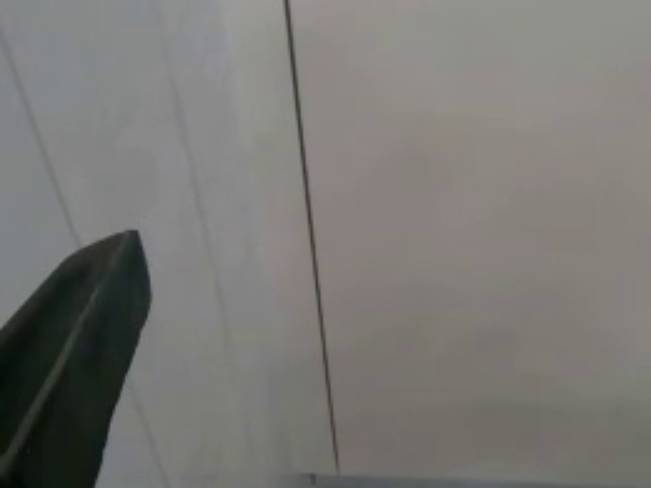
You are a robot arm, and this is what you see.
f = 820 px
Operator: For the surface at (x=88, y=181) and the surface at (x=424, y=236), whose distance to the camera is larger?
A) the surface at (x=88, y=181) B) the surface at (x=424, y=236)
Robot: B)
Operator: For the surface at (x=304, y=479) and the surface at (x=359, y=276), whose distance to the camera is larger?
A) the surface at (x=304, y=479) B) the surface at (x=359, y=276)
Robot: A)
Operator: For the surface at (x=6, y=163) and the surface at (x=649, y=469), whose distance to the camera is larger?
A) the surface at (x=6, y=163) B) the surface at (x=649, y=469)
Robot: B)
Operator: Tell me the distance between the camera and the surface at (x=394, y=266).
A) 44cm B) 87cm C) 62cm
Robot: C)
